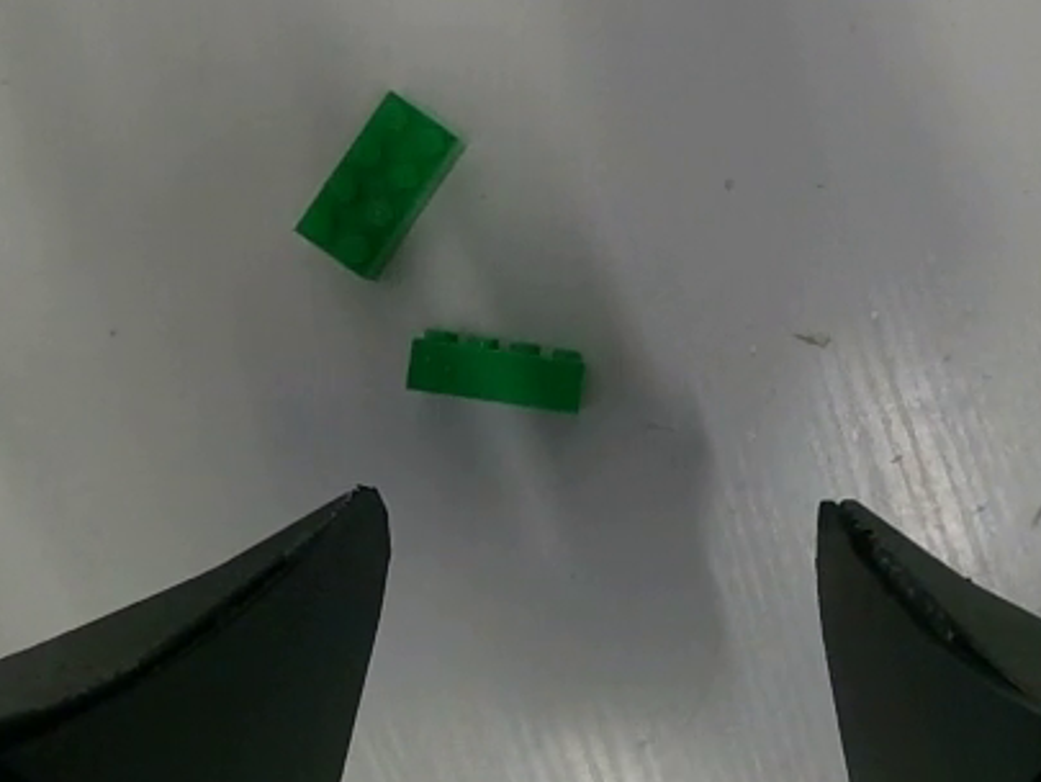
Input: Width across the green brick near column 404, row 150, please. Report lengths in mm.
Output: 16 millimetres
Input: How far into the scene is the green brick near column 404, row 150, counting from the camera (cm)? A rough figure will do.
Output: 19 centimetres
